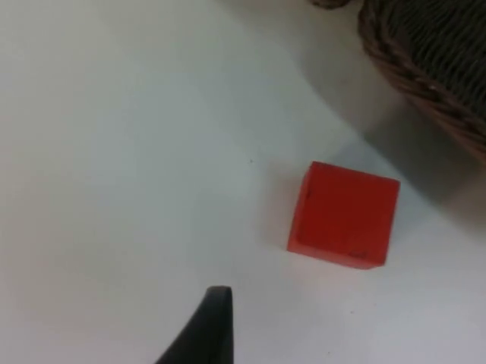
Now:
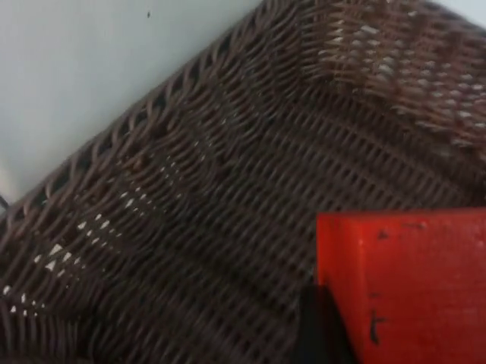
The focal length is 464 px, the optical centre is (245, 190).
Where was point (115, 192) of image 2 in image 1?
out of view
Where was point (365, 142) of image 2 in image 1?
out of view
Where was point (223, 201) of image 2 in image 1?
out of view
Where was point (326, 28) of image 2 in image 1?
out of view
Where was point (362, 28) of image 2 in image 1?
out of view
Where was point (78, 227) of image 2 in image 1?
out of view
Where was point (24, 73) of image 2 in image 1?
out of view
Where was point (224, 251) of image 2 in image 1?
out of view
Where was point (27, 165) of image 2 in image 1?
out of view
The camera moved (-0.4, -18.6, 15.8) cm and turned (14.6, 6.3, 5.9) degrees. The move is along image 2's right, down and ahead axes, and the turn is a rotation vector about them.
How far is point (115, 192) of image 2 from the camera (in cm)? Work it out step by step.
Match in image 1: out of view, so can't triangulate
Depth by eye ≈ 21.8 cm
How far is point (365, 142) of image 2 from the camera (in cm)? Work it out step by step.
Match in image 1: out of view, so can't triangulate
Depth by eye ≈ 29.2 cm
